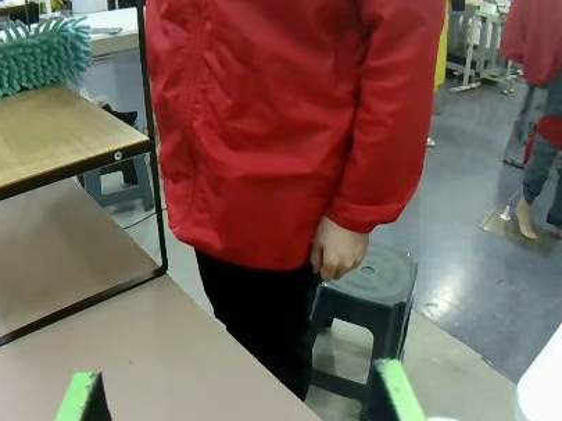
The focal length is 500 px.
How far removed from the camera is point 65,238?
23.50 inches

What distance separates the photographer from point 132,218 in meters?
2.272

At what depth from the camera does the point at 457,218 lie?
95.21 inches

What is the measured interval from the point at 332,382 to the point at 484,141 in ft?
8.370

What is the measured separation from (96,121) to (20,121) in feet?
0.316

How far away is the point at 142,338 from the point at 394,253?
1045 mm

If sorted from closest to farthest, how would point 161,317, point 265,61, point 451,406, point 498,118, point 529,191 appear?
point 161,317
point 265,61
point 451,406
point 529,191
point 498,118

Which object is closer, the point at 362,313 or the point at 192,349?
the point at 192,349

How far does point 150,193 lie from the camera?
2386mm

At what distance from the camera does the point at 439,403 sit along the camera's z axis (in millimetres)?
1439

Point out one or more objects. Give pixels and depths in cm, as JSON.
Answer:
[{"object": "shelf", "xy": [31, 145], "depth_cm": 44.5}, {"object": "dark stool", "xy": [369, 292], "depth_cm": 125.1}, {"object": "red jacket", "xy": [300, 70], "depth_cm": 53.0}]

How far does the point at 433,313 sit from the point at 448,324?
0.249 feet

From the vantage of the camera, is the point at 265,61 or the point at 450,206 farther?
the point at 450,206

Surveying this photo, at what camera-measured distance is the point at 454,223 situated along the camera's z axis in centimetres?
238.5

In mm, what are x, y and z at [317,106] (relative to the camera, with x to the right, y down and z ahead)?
(42, -116, 553)

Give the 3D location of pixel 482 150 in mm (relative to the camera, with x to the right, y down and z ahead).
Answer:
(1371, -411, 3204)

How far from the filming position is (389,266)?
1.347 meters

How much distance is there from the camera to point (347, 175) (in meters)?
0.568
